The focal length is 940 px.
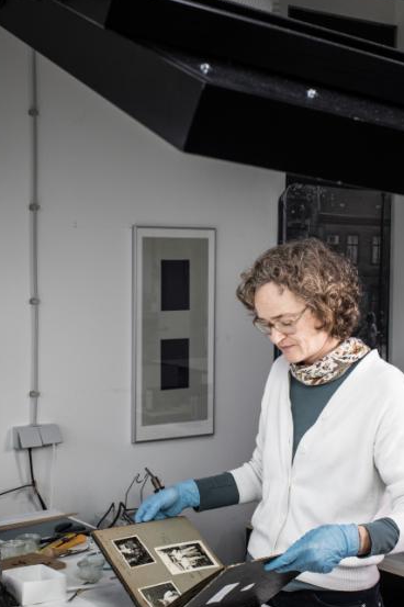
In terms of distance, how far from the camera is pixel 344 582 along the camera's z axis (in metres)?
2.08

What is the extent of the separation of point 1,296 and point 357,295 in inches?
59.3

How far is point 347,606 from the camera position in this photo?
2097 mm

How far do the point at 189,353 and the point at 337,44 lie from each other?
114 inches

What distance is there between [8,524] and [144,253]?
3.94ft

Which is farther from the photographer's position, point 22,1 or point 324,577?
point 324,577

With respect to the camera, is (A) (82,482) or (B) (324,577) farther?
(A) (82,482)

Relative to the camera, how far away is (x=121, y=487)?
3.61 meters

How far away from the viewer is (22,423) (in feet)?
11.1

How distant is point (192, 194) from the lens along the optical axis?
3.81 meters

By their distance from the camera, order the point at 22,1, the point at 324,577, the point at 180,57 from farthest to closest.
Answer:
the point at 324,577
the point at 22,1
the point at 180,57

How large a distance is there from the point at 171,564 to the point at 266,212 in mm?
2163

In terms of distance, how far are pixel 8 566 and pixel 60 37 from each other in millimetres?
1754

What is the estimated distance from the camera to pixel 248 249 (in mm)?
3976

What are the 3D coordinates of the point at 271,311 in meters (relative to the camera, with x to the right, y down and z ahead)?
(0.17, 0.02, 2.22)

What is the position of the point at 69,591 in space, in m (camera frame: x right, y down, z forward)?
(-0.32, 0.70, 2.26)

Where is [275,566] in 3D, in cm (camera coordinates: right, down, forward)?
(14, 52, 183)

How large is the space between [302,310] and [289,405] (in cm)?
24

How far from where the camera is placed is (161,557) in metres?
2.15

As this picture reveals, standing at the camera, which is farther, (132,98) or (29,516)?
(29,516)

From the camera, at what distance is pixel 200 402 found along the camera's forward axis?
12.6ft

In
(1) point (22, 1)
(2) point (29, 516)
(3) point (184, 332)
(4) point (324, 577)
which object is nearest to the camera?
(1) point (22, 1)

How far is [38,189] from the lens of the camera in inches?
134
